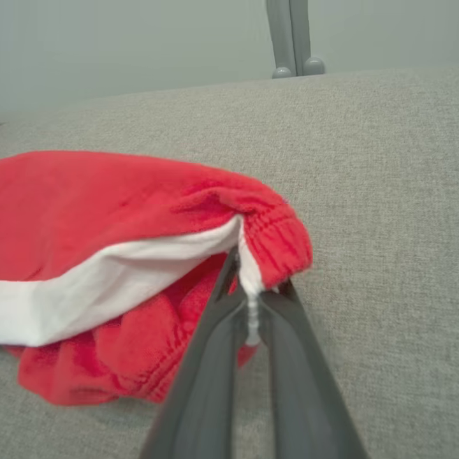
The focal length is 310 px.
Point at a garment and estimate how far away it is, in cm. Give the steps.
Pixel: (44, 217)
Opposite edges: (73, 152), (73, 405)
Size in the image = 405 − 152 = 253 px
Physical size ≈ 11.3 cm
Distance = focal length × physical size / size in the image = 310 × 11.3 / 253 = 13.8 cm
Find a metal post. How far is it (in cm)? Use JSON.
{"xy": [292, 38], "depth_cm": 54.8}
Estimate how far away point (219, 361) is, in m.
0.064
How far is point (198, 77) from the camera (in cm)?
63.3
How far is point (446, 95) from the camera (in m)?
0.227
